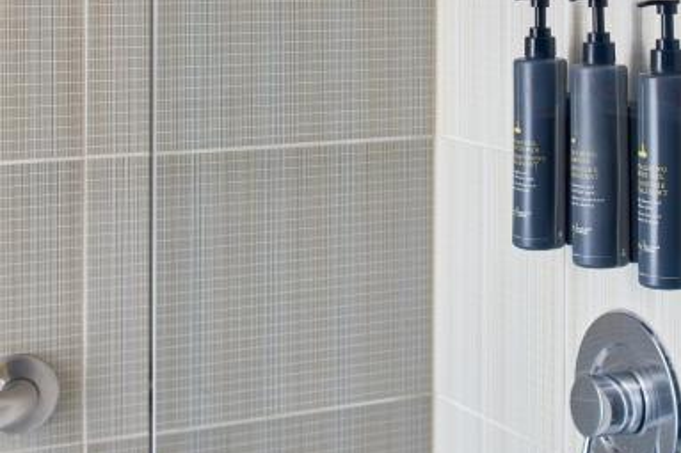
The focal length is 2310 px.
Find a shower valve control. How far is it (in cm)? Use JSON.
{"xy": [626, 407], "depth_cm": 199.6}
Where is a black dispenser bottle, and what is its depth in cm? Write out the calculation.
Position in the image: (667, 164)
Edges: (667, 0), (667, 288)
Apparent size = 288 − 0 = 288 px
Real size ≈ 23.7 cm
Depth = focal length × real size ÷ apparent size = 2310 × 23.7 ÷ 288 = 190.1 cm
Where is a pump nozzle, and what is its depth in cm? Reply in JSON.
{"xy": [667, 39], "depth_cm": 192.0}
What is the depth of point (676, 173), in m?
1.898
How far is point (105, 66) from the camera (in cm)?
215.6
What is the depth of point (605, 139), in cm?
198.3
